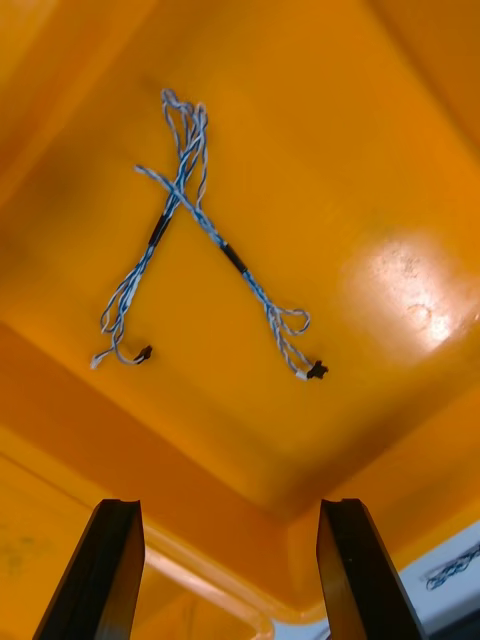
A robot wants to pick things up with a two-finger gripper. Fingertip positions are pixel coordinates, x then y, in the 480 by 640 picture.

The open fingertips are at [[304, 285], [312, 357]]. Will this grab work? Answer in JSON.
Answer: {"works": false, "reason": "misses"}

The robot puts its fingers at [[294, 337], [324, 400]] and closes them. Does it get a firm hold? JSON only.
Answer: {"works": true}

